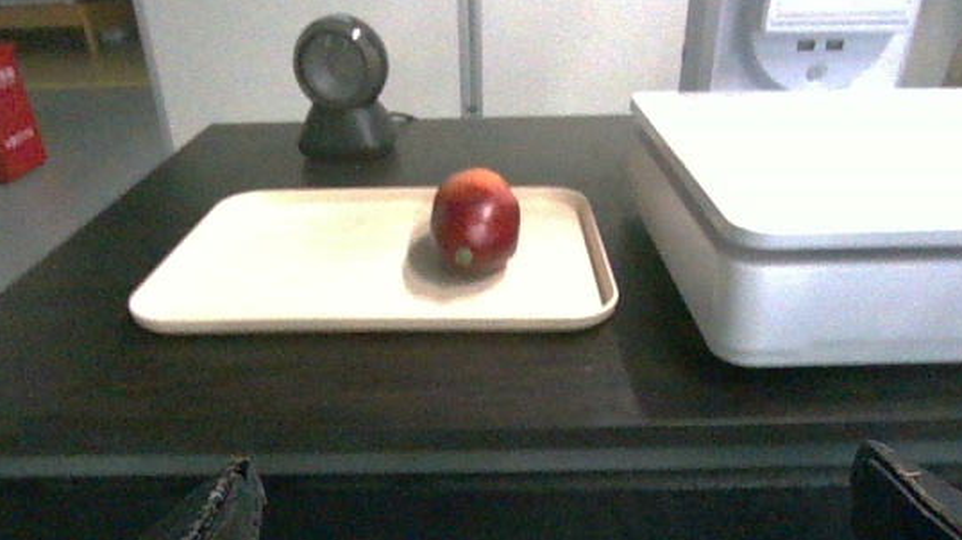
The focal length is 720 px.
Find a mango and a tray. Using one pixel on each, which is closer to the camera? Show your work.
Mango: at (474, 220), depth ≈ 46.3 cm
Tray: at (312, 265), depth ≈ 51.3 cm
Depths: 46.3 < 51.3
Closer to the camera: mango
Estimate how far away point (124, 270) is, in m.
0.520
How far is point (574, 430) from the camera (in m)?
0.354
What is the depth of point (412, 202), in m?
0.607
